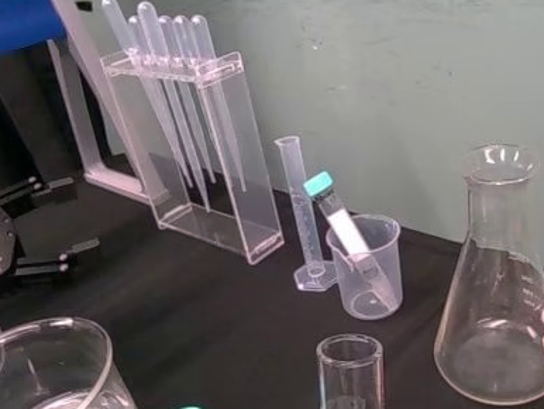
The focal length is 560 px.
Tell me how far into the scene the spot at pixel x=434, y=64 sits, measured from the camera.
About 73.7 cm
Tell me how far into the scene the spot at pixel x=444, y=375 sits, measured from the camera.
About 35.2 cm
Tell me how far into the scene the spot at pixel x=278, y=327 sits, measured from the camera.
About 44.6 cm
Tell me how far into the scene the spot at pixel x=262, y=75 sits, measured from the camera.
About 102.4 cm
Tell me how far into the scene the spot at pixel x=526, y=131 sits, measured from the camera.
About 67.6 cm
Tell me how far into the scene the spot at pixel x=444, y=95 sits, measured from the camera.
About 74.6 cm
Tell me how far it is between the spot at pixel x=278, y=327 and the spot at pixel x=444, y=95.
About 45.3 cm
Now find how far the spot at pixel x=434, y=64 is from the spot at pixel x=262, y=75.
About 37.2 cm
